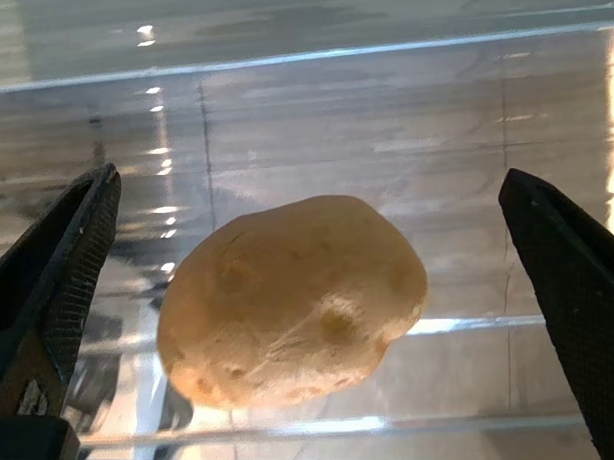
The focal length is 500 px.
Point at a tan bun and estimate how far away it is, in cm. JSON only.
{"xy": [298, 290], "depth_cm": 14.1}
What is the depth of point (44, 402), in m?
0.078
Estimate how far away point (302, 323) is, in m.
0.140
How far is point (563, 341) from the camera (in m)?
0.095
